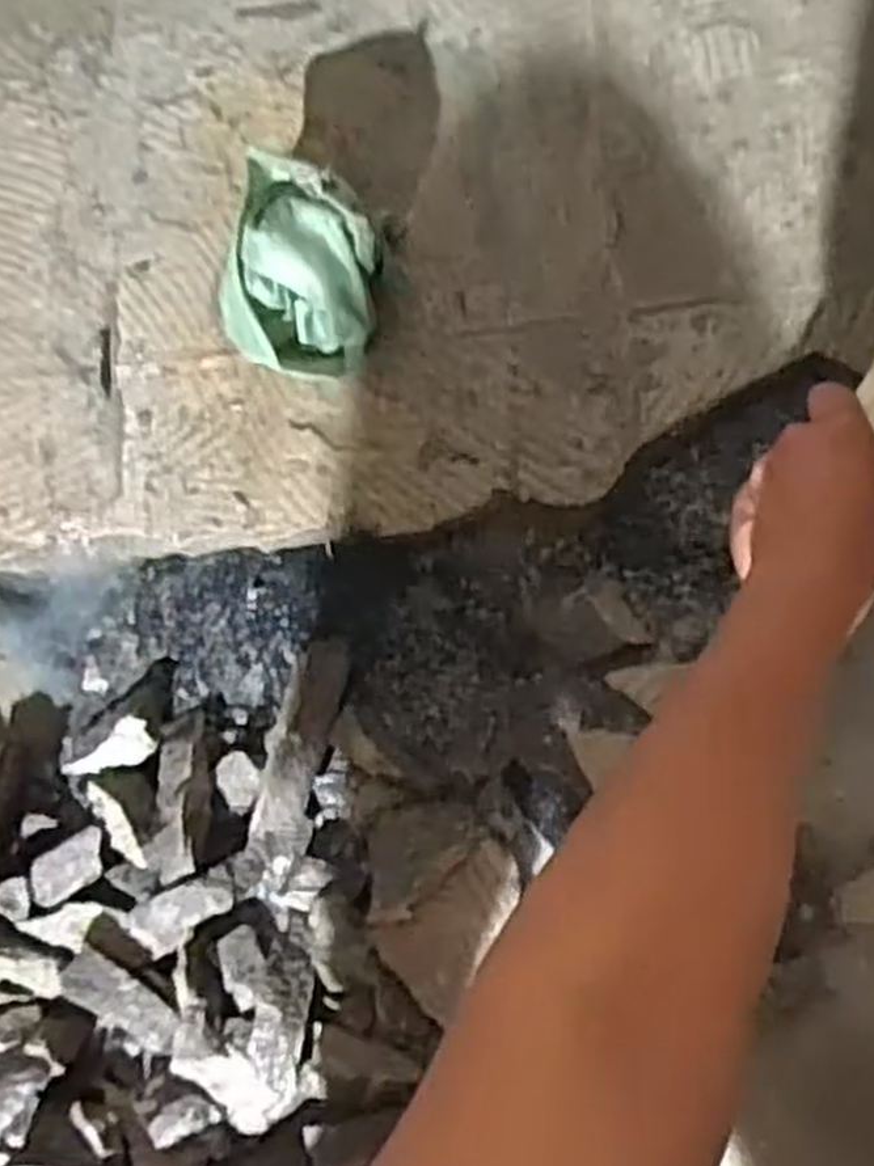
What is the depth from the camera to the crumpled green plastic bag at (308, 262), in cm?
59.6
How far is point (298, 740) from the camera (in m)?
0.612
